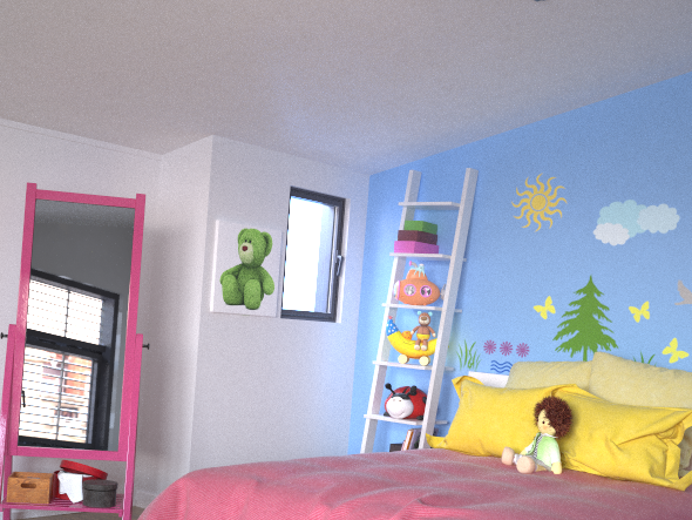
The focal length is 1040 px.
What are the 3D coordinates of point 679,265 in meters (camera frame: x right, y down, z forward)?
(1.53, 0.03, 4.76)

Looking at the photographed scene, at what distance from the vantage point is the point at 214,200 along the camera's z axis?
16.6 ft

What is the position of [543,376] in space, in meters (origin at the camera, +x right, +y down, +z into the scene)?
(0.92, 0.54, 4.80)

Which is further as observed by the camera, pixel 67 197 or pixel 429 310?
pixel 429 310

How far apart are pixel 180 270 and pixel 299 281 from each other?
76 centimetres

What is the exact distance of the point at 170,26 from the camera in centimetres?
386

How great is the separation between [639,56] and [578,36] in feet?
1.42

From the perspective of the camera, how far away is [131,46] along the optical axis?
3.99 m

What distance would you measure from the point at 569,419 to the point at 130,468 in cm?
182

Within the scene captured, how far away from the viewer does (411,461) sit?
13.7 feet

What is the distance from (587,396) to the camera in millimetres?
4420

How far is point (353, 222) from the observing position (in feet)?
19.2

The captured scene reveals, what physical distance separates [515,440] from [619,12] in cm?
177

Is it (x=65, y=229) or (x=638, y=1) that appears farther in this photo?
(x=65, y=229)

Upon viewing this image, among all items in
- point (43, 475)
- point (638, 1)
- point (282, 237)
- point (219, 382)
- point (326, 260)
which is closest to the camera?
point (638, 1)

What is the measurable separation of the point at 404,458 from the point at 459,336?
134 centimetres

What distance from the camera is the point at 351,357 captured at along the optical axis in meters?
5.88

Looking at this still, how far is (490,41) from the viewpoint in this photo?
4.28m

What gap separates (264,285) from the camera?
209 inches

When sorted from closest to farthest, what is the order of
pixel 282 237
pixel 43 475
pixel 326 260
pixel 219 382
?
1. pixel 43 475
2. pixel 219 382
3. pixel 282 237
4. pixel 326 260

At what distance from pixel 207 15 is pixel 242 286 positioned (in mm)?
1689

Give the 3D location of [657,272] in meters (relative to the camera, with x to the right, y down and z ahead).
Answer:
(1.44, 0.06, 4.82)

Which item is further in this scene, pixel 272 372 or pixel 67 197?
pixel 272 372
